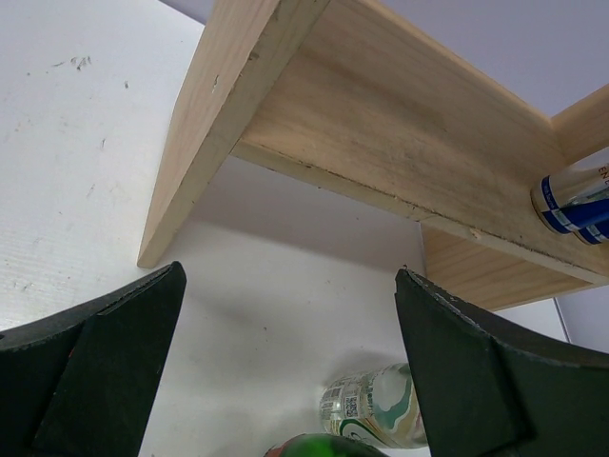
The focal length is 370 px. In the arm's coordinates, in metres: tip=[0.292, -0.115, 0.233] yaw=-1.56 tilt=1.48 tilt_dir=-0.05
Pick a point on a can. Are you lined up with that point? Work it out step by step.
Can: pixel (569, 199)
Spot straight below the gripper: (154, 374)
Offset right in the image ≈ 0.248 m
Offset up in the image ≈ 0.124 m
Image right, in the arm's axes = (cos(yaw), sin(yaw)) = (cos(-1.56), sin(-1.56)) = (0.011, -1.000)
Image up, in the arm's axes = (-sin(yaw), cos(yaw)) = (1.000, 0.011)
Move = offset right * image right + offset up * image up = 0.248 * (0.011, -1.000) + 0.124 * (1.000, 0.011) = (0.127, -0.247) m
Target = tip + move = (0.292, -0.115) + (0.127, -0.247) = (0.419, -0.362) m
Distance to move = sqrt(0.127^2 + (-0.247)^2) = 0.278 m
Lined up (within 0.02 m)? 0.278 >= 0.02, so no
